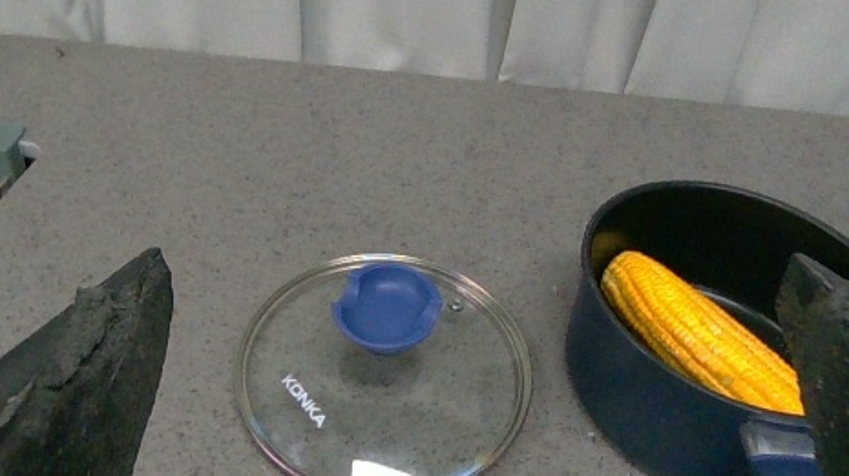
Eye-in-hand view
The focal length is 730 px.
Camera distance of the corn?
387 mm
What is the direct line distance between the corn at (678, 321) and the pot at (729, 239)?
102 mm
Jaw opening for the lid knob?
54 mm
